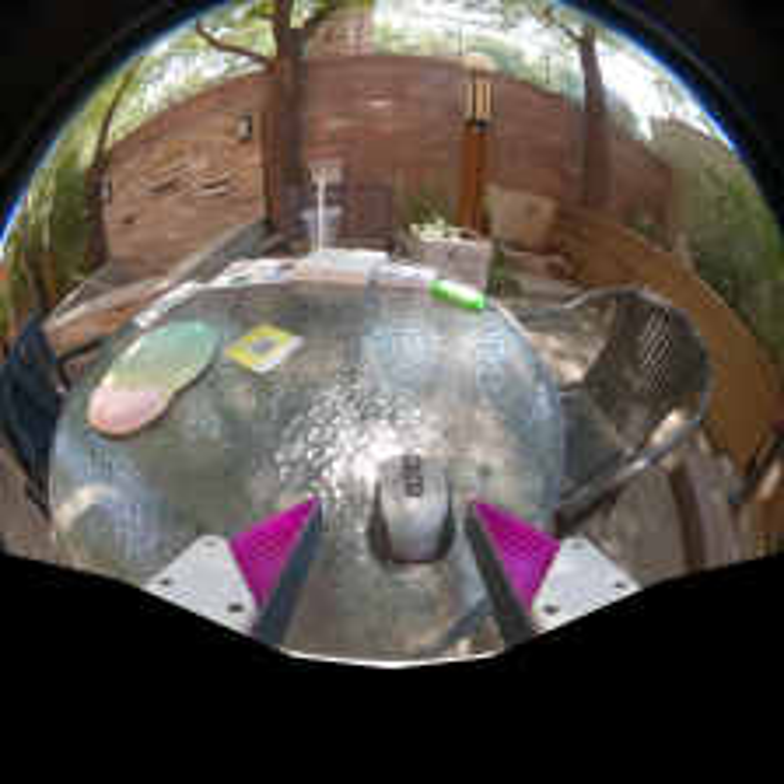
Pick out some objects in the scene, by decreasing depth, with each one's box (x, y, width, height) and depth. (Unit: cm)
1. white planter box: [410, 228, 84, 62], 165.3 cm
2. gray wicker chair: [518, 287, 192, 249], 62.6 cm
3. clear plastic cup: [301, 206, 39, 42], 56.9 cm
4. white book: [374, 262, 64, 28], 51.6 cm
5. green packet: [430, 276, 56, 36], 47.8 cm
6. yellow card: [224, 326, 80, 48], 38.0 cm
7. pastel mouse pad: [88, 322, 129, 112], 32.1 cm
8. gray computer mouse: [368, 455, 87, 109], 19.0 cm

